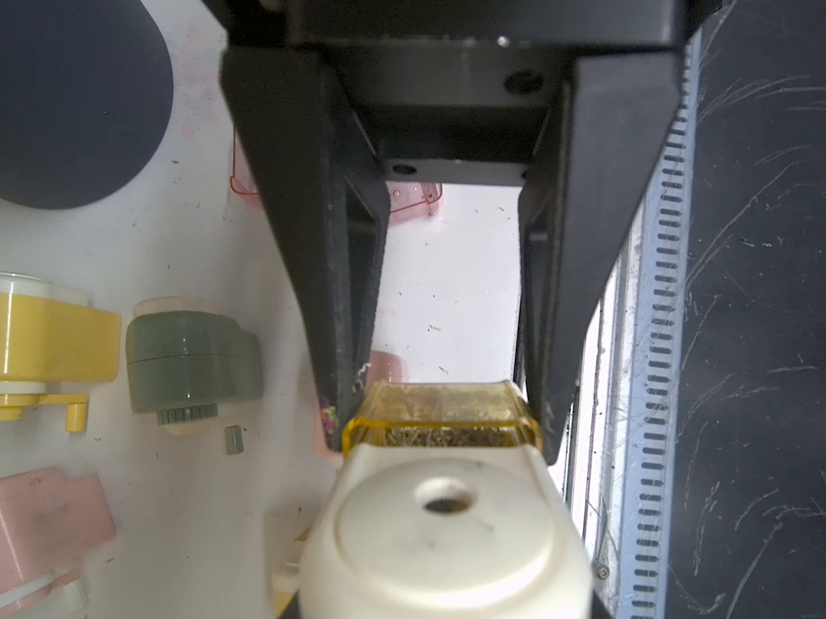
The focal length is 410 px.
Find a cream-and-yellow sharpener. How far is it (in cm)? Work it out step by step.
Pixel: (37, 340)
Edge pixels: (27, 406), (45, 280)
Apparent size = sqrt((45 - 27)^2 + (406 - 280)^2) = 127 px
Actual size ≈ 7.7 cm
Depth = focal length * actual size / apparent size = 410 * 7.7 / 127 = 24.9 cm
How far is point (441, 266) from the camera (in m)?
0.337
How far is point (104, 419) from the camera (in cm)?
32.3
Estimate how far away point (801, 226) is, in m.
0.342
